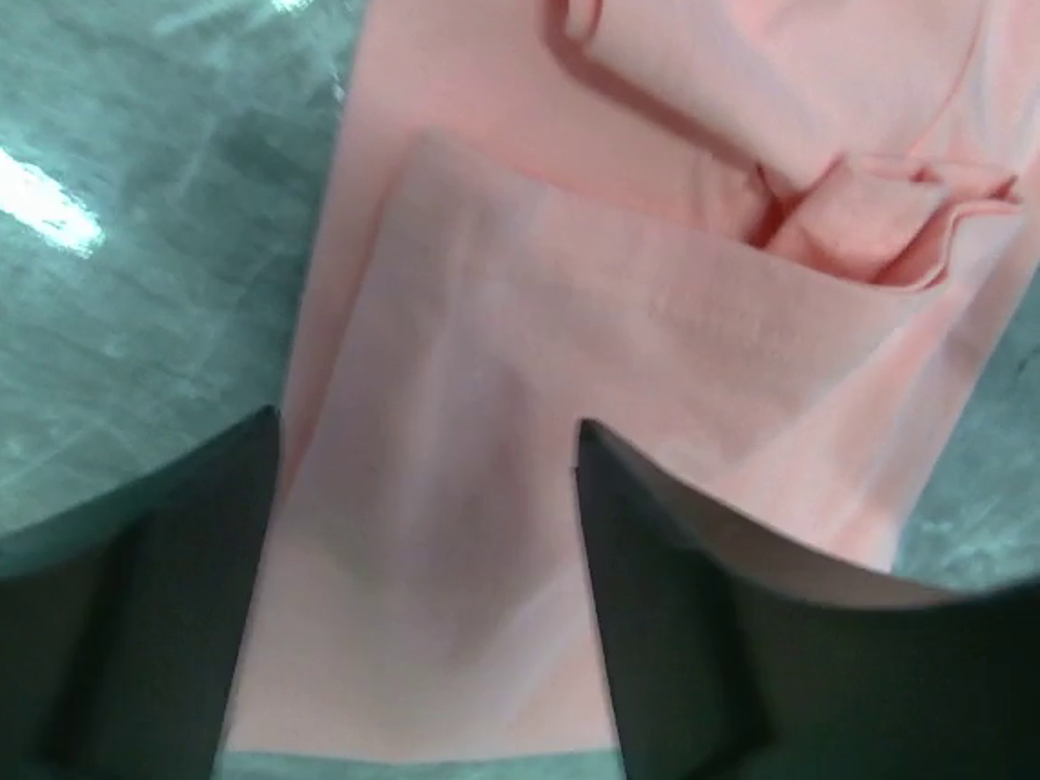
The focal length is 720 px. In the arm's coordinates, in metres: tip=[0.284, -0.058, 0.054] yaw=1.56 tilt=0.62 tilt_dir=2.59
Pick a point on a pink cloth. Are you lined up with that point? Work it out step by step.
Pink cloth: pixel (685, 179)
Where the gripper would land, going straight down: (375, 357)
Error right in the image ≈ 0.085 m
Error up in the image ≈ 0.044 m
Image right, in the arm's axes = (cos(yaw), sin(yaw)) = (cos(1.56), sin(1.56)) = (0.011, 1.000)
Image up, in the arm's axes = (-sin(yaw), cos(yaw)) = (-1.000, 0.011)
Move = error right * image right + error up * image up = 0.085 * (0.011, 1.000) + 0.044 * (-1.000, 0.011) = (-0.043, 0.085) m
Target = tip + move = (0.284, -0.058) + (-0.043, 0.085) = (0.241, 0.027) m
Length of the move = sqrt((-0.043)^2 + 0.085^2) = 0.095 m
Lined up (within 0.02 m)? 0.095 >= 0.02, so no
